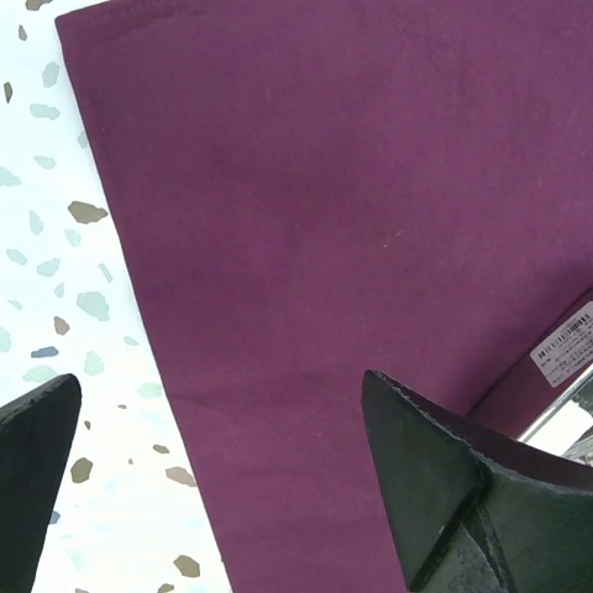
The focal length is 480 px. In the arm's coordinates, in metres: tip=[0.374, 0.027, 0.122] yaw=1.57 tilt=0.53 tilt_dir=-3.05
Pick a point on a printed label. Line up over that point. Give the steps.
Printed label: at (581, 339)
Where the gripper would land: (239, 284)
Offset right in the image ~ 0.166 m
Offset up in the image ~ -0.019 m
Image right, in the arm's axes = (cos(yaw), sin(yaw)) = (cos(1.57), sin(1.57)) = (0.001, 1.000)
Image up, in the arm's axes = (-sin(yaw), cos(yaw)) = (-1.000, 0.001)
Move = offset right * image right + offset up * image up = 0.166 * (0.001, 1.000) + (-0.019) * (-1.000, 0.001) = (0.019, 0.166) m
New position = tip + move = (0.374, 0.027) + (0.019, 0.166) = (0.393, 0.193) m
Distance to move = sqrt(0.019**2 + 0.166**2) = 0.167 m
Lined up before moving (within 0.02 m)? 0.167 >= 0.02, so no
